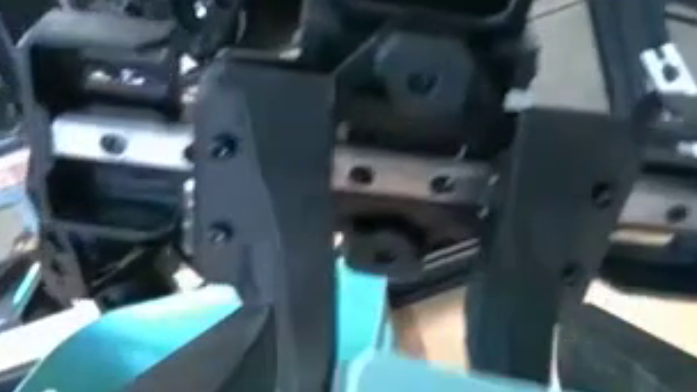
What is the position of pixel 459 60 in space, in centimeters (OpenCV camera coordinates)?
(2.6, -3.2, 17.4)

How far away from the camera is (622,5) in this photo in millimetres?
441

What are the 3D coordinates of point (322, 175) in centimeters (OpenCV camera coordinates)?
(-0.5, -0.4, 14.9)

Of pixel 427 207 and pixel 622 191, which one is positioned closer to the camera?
pixel 622 191

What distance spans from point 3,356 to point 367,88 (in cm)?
54.5

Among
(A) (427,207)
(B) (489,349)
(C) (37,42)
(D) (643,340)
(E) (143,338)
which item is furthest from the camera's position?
(E) (143,338)

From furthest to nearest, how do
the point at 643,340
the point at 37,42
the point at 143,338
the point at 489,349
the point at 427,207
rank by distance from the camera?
1. the point at 143,338
2. the point at 427,207
3. the point at 37,42
4. the point at 489,349
5. the point at 643,340

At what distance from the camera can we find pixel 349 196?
0.188 meters

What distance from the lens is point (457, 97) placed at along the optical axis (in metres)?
0.177

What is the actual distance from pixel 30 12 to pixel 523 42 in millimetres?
340

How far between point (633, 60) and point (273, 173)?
367 millimetres

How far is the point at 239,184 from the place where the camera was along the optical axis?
0.163 meters

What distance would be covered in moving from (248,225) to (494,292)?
5.7 centimetres

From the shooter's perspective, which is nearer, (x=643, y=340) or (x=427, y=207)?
(x=643, y=340)

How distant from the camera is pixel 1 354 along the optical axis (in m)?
0.619

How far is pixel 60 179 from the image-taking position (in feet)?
0.625

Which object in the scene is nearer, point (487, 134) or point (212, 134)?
point (212, 134)

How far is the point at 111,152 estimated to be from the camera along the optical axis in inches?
7.15

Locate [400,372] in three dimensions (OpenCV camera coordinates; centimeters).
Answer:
(0.6, 1.9, 7.9)

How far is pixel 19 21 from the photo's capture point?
42.2cm

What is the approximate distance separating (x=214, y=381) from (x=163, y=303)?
383 mm

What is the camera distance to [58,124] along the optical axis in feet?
0.580

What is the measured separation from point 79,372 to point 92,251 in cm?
7.7
